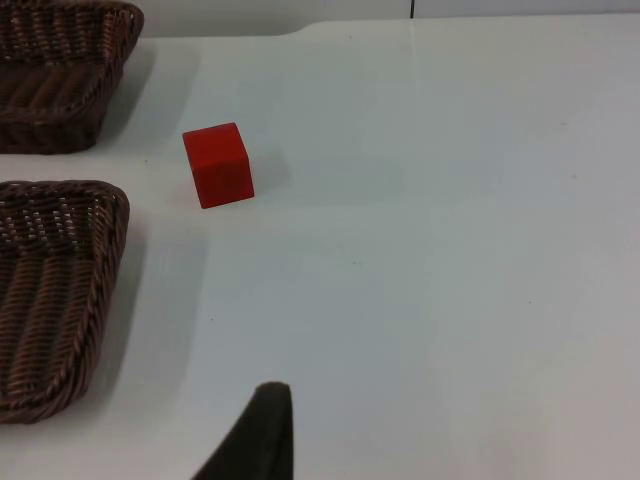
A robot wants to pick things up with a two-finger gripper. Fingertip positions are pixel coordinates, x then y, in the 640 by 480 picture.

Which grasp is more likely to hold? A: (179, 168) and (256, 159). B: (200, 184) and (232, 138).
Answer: A

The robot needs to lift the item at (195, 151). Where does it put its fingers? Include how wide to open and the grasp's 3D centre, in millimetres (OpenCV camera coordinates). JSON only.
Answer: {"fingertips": [[180, 179], [258, 161]], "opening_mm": 70, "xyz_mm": [-88, -78, 547]}

